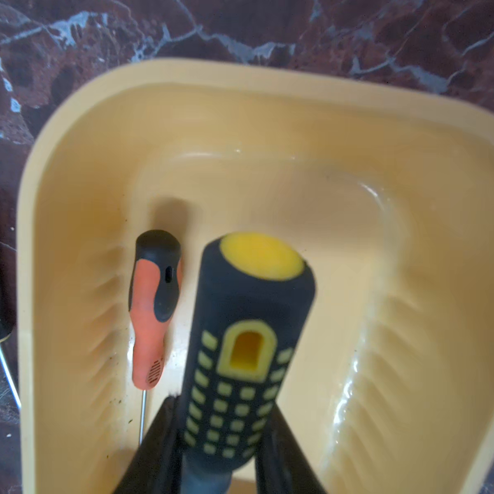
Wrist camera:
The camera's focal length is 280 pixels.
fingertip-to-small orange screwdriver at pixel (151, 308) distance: 2.2 in
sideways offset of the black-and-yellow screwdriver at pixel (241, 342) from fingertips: 0.2 in right
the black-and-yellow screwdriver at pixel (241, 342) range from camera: 2.2 in
